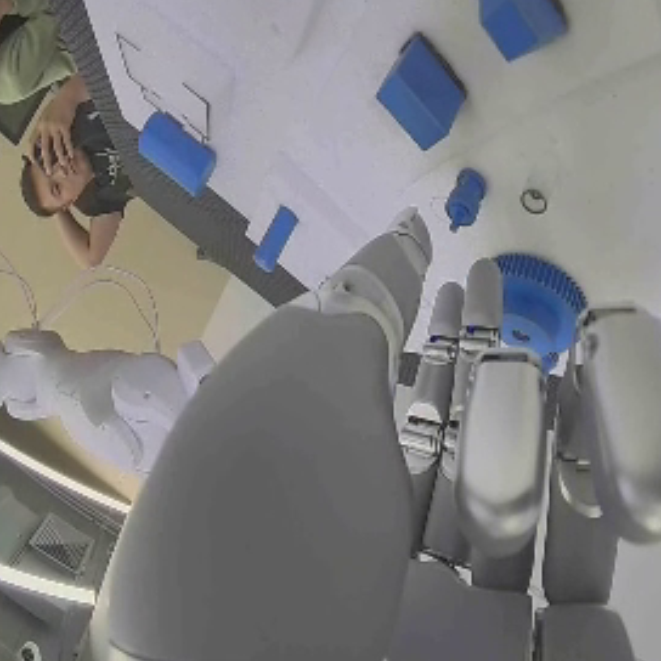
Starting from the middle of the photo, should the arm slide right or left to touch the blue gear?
right

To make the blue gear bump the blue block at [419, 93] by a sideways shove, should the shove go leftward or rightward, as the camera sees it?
leftward

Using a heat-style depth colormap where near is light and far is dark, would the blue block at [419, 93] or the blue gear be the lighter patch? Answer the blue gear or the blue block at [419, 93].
the blue block

